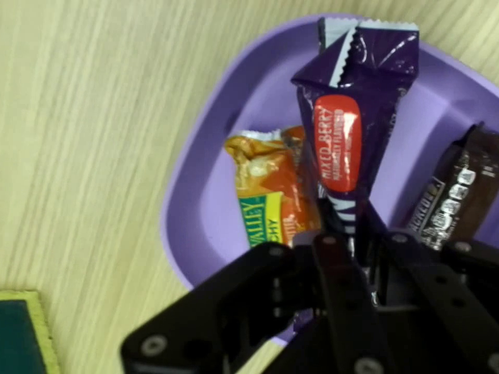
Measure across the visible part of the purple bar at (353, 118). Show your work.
True size ≈ 3.8 cm
Opposite edges: (296, 96), (391, 133)
Size in the image = sqrt((391 - 296)^2 + (133 - 96)^2) = 102 px
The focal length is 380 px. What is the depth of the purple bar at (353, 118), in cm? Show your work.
Depth = focal length * true size / size in the image = 380 * 3.8 / 102 = 14.2 cm
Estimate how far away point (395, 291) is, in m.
0.114
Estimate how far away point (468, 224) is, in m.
0.199
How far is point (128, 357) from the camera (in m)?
0.080
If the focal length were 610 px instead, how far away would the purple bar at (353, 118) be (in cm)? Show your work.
Depth = focal length * true size / size in the image = 610 * 3.8 / 102 = 22.7 cm
